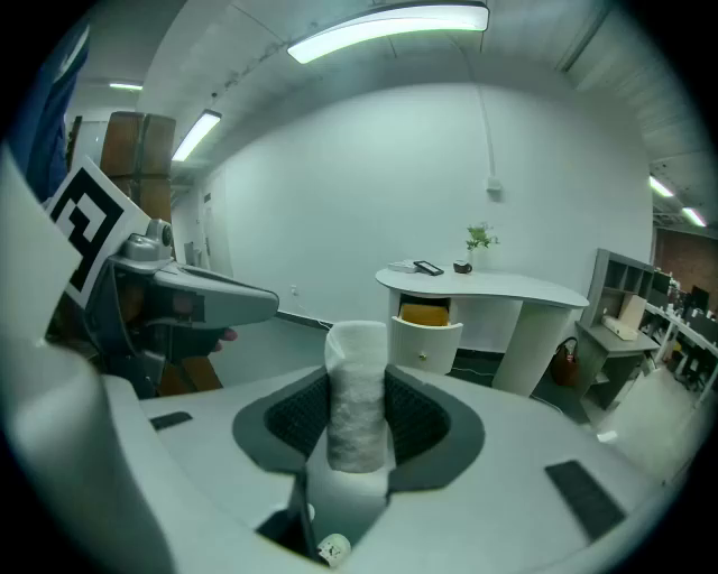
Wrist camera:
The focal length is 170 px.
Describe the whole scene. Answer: A gripper with dark, textured fingers holds a pale roll in the foreground of an indoor room. Behind it, a white desk with a few small items on top stands near a plain wall, with a brown bag on the floor and grey shelving to the right. Long ceiling lights brighten the space, and another gripper-like device with a black-and-white marker is on the left.
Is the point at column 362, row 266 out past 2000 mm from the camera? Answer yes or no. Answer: No.
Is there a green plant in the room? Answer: Yes, there is a leafy green plant by the wall.
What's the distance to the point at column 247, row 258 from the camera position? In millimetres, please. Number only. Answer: 1995
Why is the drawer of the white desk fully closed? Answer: The drawer of the white desk isn't closed; it is pulled open.
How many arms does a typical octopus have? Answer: A typical octopus has eight arms.
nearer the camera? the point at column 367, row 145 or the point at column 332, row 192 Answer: point at column 367, row 145
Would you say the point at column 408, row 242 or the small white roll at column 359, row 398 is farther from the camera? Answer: point at column 408, row 242
